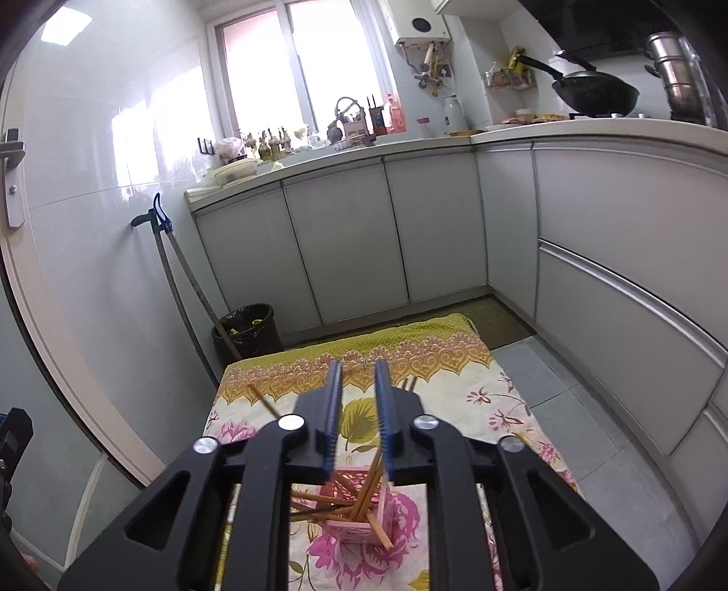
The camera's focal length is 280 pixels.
**Question:** Need to know how much deeper pixel (335, 133) is than pixel (422, 538).
**Answer:** ~46.3in

**Question:** Need to know how much deeper pixel (264, 77) is than pixel (553, 233).
**Answer:** ~24.1in

**Question:** Need to know how much deeper pixel (434, 147) is than pixel (507, 392).
**Answer:** ~21.4in

**Question:** What's the depth to pixel (188, 164)?
**Answer:** ~38.3in

**Question:** What distance separates pixel (507, 392) from pixel (264, 77)?
**Answer:** ~79.4in

**Question:** I want to know how far pixel (188, 164) is from pixel (335, 133).
**Answer:** ~33.4in

